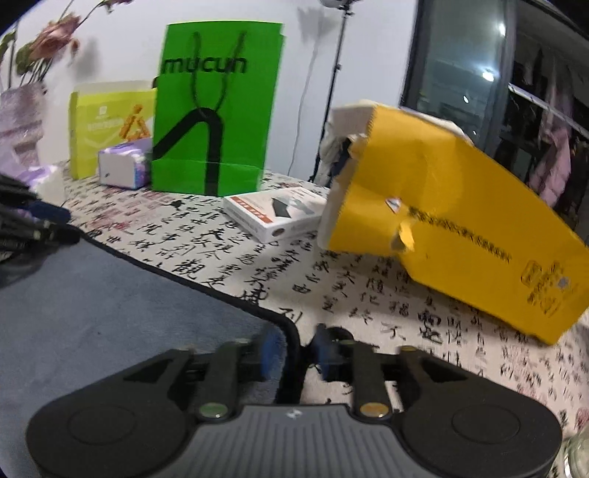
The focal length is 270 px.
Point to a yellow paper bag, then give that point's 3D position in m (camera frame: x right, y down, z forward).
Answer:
[453, 221], at (0.109, -0.030, 0.165)

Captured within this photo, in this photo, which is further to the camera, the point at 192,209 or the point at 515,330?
the point at 192,209

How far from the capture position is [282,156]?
5.182ft

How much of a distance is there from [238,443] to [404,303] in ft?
0.75

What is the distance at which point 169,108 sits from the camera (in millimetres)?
321

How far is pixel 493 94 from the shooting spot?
3.731 feet

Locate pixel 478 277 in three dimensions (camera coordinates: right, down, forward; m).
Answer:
(0.150, 0.011, 0.189)

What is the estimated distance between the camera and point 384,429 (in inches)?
1.90

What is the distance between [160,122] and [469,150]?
39.5cm

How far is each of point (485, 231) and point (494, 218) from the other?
1.3 centimetres

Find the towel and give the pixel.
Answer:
[110, 313]

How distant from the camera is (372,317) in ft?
0.71

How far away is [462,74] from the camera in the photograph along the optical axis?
1213 mm

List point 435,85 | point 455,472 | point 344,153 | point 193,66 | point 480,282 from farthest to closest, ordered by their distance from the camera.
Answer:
point 435,85 > point 344,153 > point 193,66 > point 480,282 > point 455,472

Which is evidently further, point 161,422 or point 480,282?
point 480,282

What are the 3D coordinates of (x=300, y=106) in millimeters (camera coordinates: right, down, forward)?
(29, -972, 1482)

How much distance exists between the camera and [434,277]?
0.19 meters

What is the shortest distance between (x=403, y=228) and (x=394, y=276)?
129 millimetres

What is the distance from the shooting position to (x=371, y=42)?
1.19 m
